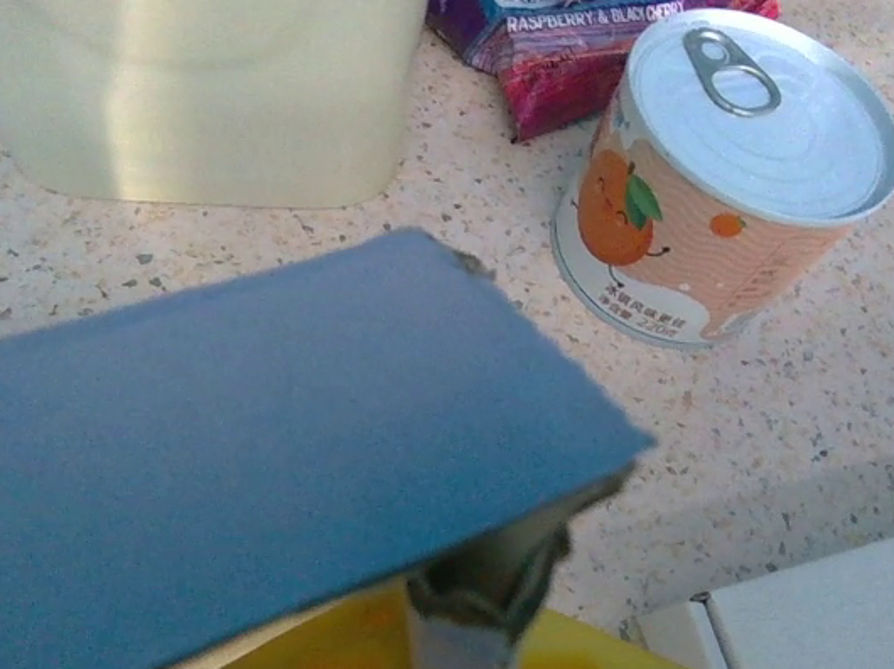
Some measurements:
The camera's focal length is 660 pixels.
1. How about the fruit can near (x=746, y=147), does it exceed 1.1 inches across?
Yes.
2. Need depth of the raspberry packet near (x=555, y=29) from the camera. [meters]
0.223
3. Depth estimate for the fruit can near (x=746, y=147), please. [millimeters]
161
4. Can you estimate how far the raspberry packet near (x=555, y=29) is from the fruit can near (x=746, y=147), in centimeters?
9.4
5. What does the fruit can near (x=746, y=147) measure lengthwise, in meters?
0.093
